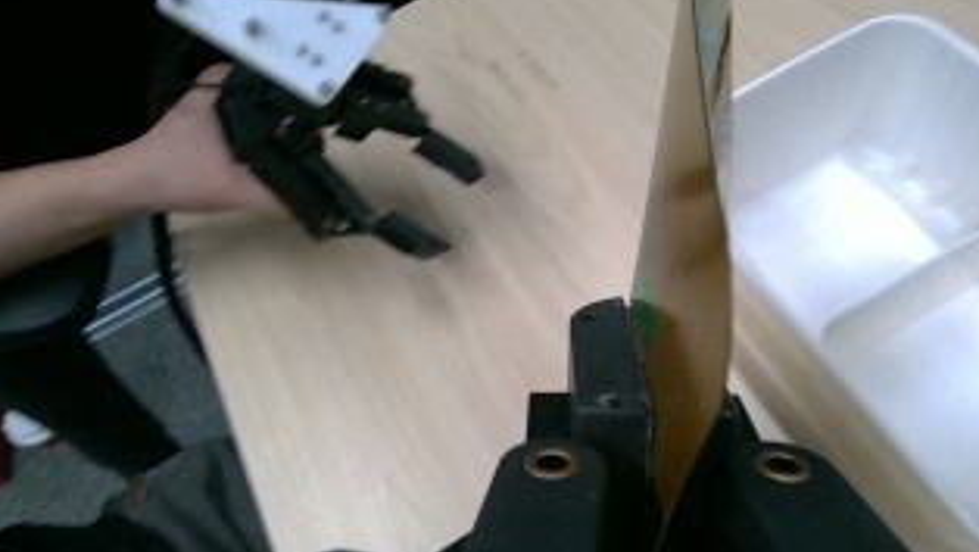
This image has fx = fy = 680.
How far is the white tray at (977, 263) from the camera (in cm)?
30.9
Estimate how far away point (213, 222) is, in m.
0.48
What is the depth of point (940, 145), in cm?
36.2
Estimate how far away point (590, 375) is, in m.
0.08
